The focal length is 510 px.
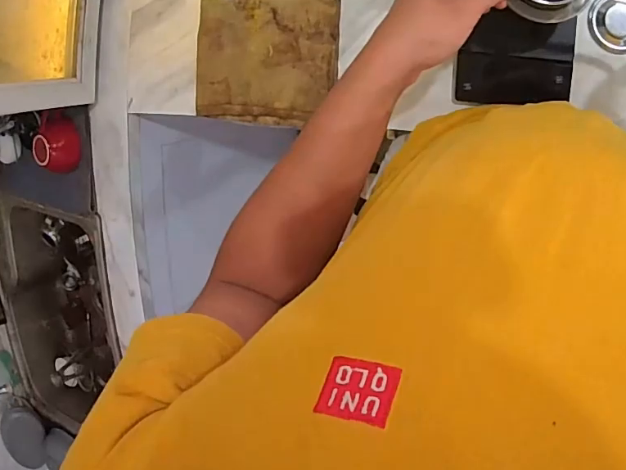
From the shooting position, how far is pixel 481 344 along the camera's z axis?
0.190 meters

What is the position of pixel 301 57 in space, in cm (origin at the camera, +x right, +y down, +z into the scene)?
(-2.0, -21.5, 59.5)

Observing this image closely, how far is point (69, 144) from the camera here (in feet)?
2.516

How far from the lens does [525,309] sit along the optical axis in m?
0.202

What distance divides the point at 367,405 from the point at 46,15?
67.3cm

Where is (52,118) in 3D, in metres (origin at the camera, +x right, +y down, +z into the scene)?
(-0.452, -0.174, 0.756)

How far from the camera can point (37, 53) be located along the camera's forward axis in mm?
603

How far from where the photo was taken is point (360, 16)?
55.6 centimetres

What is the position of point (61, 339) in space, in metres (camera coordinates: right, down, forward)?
(-0.651, 0.274, 1.151)

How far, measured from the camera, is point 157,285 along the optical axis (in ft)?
2.836

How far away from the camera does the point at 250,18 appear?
60.2 cm

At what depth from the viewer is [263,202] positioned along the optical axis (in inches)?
15.72

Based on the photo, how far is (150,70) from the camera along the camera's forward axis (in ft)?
2.253

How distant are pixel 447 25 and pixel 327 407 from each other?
11.47 inches
